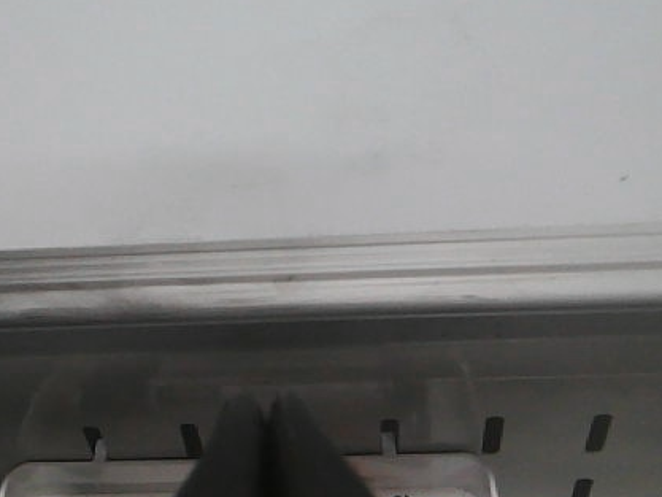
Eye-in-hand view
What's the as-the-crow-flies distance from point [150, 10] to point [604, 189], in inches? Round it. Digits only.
5
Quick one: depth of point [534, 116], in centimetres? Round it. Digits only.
20
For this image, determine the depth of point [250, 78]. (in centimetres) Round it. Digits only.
20
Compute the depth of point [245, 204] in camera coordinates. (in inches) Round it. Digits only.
8
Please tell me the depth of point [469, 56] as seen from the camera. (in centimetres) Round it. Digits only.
20
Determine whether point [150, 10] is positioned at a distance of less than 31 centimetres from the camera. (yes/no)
yes
